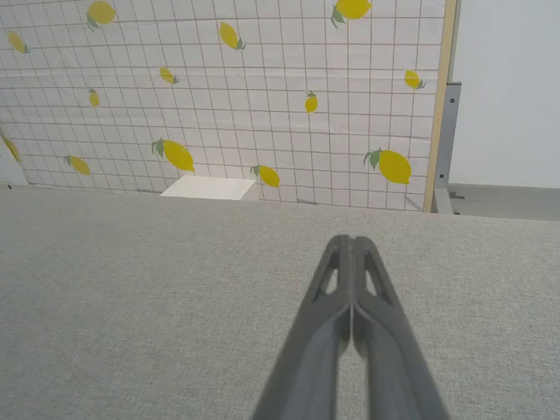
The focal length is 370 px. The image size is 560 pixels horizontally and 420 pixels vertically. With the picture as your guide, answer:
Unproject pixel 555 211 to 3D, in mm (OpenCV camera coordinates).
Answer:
(818, 5, 1004)

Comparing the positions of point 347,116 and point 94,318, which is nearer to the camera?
point 94,318

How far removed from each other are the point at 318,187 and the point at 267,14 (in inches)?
16.92

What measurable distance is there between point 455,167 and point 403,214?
726 mm

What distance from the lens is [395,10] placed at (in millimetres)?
744

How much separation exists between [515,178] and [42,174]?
1.476 m

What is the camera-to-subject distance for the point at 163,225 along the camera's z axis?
1.495ft

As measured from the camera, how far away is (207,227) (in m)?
0.442

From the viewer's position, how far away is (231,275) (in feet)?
1.165

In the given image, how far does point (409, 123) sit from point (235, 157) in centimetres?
46.8

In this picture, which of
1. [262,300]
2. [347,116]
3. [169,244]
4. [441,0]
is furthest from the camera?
[347,116]

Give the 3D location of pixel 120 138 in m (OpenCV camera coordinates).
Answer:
(-0.443, -0.201, 1.134)

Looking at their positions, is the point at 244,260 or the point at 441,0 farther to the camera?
the point at 441,0

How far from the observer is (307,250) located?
14.77 inches

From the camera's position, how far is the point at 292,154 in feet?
3.234

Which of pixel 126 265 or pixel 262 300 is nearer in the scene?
pixel 262 300

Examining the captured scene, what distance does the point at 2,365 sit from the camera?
0.298 m

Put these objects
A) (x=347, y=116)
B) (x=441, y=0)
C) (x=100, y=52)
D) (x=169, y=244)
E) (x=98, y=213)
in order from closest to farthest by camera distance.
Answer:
(x=169, y=244)
(x=98, y=213)
(x=441, y=0)
(x=347, y=116)
(x=100, y=52)

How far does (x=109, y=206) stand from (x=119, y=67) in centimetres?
64.0

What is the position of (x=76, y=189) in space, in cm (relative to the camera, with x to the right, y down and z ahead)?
(-62.3, -6.3, 126.4)

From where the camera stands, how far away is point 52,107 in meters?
1.150

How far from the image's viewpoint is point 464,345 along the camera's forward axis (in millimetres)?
252

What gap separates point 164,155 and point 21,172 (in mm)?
566
